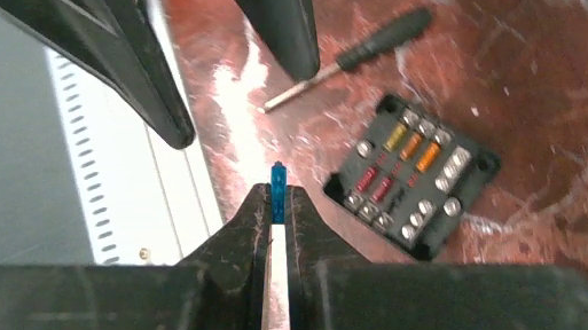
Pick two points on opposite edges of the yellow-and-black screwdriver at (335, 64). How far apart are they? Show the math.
Physical span ≈ 14.2 cm
Edge pixels: (264, 103), (432, 13)
Span in the image = √((432 - 264)² + (103 - 13)²) = 191 px
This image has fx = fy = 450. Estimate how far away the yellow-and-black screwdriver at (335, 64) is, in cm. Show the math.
Distance = focal length × physical span / span in the image = 450 × 14.2 / 191 = 33.5 cm
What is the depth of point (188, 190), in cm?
37.6
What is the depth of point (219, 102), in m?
0.378
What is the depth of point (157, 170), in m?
0.387
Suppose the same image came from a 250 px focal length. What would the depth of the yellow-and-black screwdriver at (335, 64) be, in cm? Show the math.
Distance = focal length × physical span / span in the image = 250 × 14.2 / 191 = 18.6 cm
